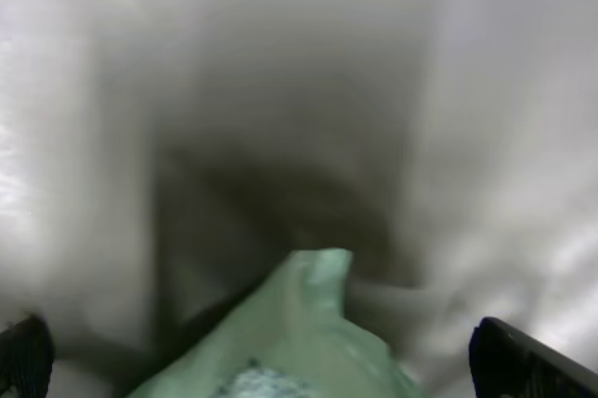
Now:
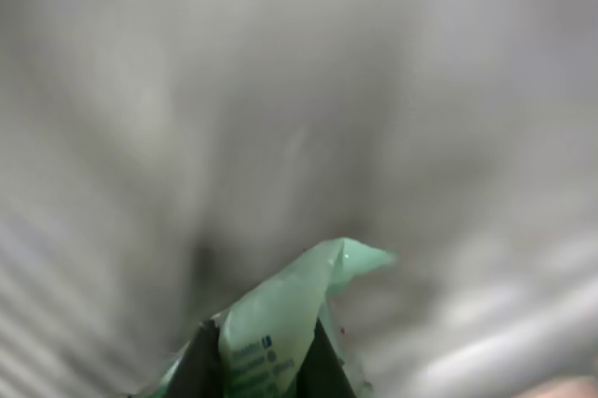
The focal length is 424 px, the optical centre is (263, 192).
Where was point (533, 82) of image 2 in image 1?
[465, 5]
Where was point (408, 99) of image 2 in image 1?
[282, 59]
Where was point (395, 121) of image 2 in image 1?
[271, 95]
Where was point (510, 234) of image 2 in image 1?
[467, 227]
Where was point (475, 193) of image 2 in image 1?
[408, 179]
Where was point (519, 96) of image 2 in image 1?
[447, 30]
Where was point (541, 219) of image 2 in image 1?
[507, 200]
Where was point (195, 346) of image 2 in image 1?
on the gripper
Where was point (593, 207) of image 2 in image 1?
[576, 173]
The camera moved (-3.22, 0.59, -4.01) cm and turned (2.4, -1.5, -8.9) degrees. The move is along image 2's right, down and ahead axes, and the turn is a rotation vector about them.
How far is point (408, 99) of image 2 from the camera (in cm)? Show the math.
Same point in image 1: (282, 59)
Lens distortion: small
Corrected for the turn = (282, 59) rotated by (-2.4, 1.5, 8.9) degrees = (312, 83)
Parallax in x = 312 - 408 = -96 px
Pixels from centre = 312 - 263 = 49 px
Depth = (focal length · move right - pixels from centre · move ahead) / parallax = (424 · (-3.22) - 49 · (-4.01)) / (-96) = (-1365.28 - (-196.49)) / (-96) = -1168.79 / (-96) = 12.2 cm
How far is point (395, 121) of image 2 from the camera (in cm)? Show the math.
Same point in image 1: (271, 95)
Lens distortion: small
Corrected for the turn = (271, 95) rotated by (-2.4, 1.5, 8.9) degrees = (295, 117)
Parallax in x = 295 - 395 = -100 px
Pixels from centre = 295 - 263 = 32 px
Depth = (focal length · move right - pixels from centre · move ahead) / parallax = (424 · (-3.22) - 32 · (-4.01)) / (-100) = (-1365.28 - (-128.32)) / (-100) = -1236.96 / (-100) = 12.4 cm
